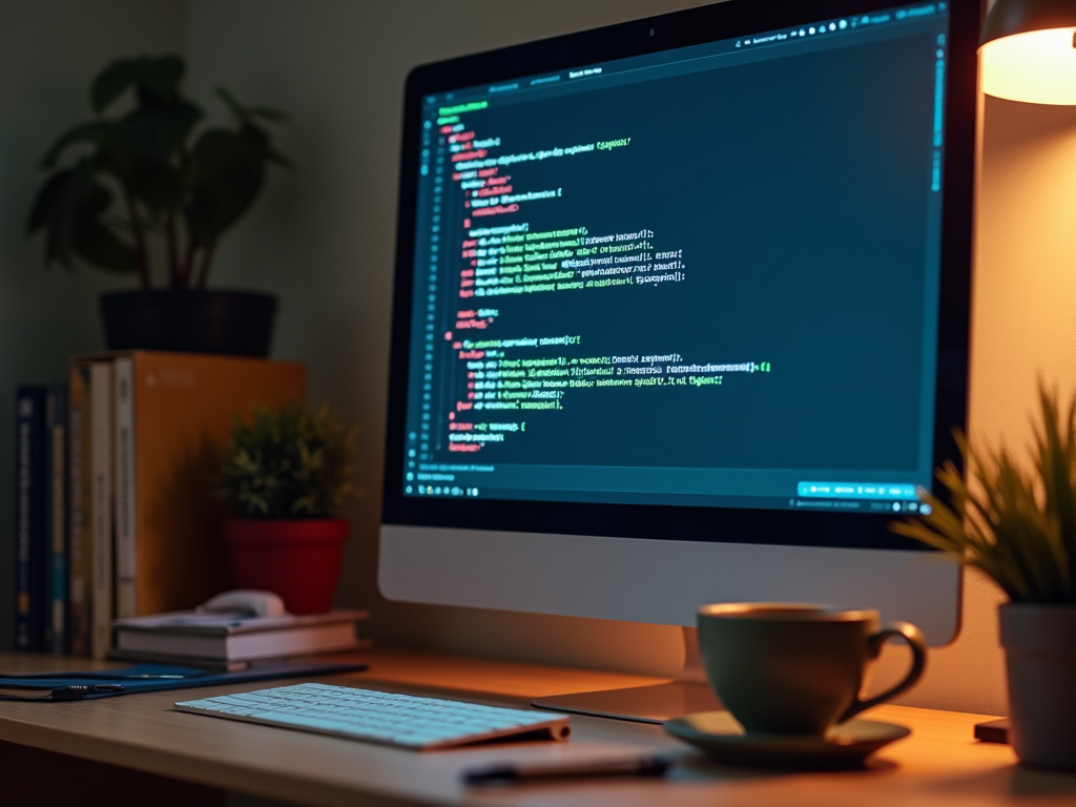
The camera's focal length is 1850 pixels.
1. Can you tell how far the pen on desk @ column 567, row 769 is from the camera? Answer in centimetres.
103.2cm
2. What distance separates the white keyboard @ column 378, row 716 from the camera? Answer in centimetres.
119.6cm
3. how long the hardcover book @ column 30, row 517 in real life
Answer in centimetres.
24.2cm
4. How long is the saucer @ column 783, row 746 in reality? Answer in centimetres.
14.3cm
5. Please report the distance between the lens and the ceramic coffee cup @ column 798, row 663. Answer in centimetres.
107.3cm
